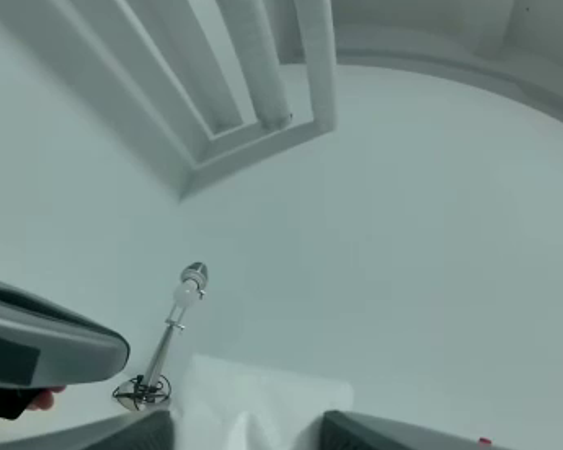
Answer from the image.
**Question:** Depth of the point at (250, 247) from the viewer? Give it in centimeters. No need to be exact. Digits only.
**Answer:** 81

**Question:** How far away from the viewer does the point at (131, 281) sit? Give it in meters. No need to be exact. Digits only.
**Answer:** 0.76

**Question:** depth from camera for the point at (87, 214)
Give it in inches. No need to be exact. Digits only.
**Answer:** 24

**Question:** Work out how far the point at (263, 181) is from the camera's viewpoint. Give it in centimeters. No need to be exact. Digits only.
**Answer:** 94

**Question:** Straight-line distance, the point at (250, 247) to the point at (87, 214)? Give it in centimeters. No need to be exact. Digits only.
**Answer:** 52

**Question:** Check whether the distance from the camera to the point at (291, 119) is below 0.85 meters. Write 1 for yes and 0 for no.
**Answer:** 0

